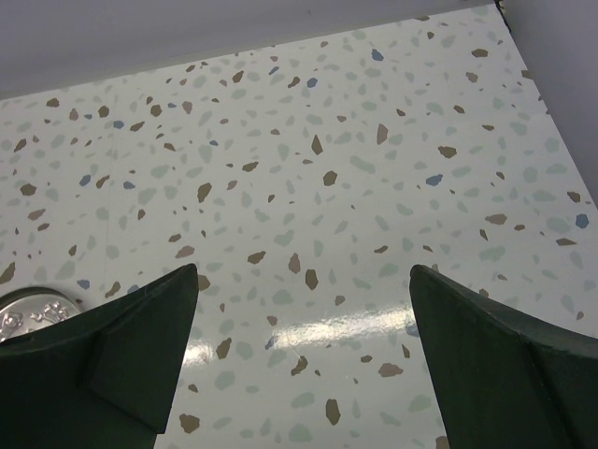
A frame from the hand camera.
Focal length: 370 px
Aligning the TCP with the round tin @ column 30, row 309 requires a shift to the left.
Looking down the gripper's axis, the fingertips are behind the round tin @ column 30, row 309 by 9.4 cm.
